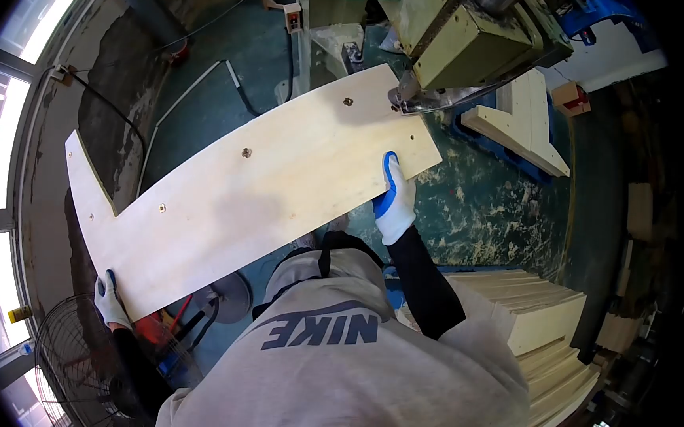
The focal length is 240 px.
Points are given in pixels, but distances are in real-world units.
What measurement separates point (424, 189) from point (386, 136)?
1.171 metres

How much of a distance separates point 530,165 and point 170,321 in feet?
9.711

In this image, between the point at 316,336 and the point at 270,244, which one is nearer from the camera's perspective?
the point at 316,336

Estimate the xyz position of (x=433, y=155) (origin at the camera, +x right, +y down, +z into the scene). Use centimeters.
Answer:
(17.0, -10.7, 42.0)

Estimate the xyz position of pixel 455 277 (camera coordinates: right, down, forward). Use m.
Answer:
(0.642, 0.360, 1.225)

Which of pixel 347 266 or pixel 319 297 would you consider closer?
pixel 319 297

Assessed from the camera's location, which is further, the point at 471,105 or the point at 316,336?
the point at 471,105

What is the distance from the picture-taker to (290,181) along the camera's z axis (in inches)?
15.38

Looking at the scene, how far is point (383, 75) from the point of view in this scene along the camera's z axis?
15.80 inches

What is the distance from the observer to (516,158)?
58.10 inches

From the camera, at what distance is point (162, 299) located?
0.364 m

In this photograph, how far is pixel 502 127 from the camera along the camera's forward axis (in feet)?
3.940

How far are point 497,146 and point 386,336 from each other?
1.706 meters

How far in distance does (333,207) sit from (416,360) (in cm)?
26.7

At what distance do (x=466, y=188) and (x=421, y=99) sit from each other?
1.335m

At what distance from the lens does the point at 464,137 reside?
1.462 meters

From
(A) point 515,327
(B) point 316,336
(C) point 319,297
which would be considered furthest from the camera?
(A) point 515,327

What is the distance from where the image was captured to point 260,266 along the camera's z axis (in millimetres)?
1360

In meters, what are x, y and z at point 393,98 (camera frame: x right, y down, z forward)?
(0.094, -0.205, 0.394)

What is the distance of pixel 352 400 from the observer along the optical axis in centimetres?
16.8

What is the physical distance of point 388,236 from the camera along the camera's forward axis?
16.34 inches

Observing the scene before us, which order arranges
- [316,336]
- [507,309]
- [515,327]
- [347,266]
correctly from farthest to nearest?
[507,309]
[515,327]
[347,266]
[316,336]

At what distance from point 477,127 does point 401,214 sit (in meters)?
1.328
